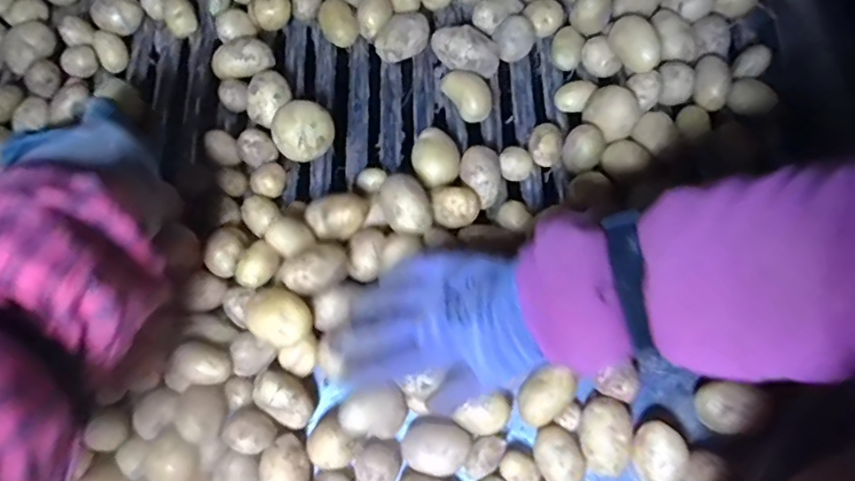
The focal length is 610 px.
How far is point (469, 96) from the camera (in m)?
0.536
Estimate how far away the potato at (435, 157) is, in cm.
52.9
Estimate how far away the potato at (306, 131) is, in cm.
53.5
